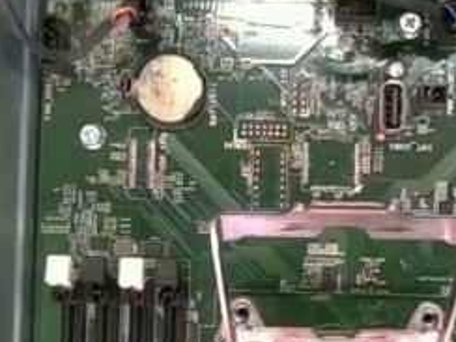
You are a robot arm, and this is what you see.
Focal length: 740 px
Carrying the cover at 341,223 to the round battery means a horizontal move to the left in the frame.
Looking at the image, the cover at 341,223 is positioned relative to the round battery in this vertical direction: down.
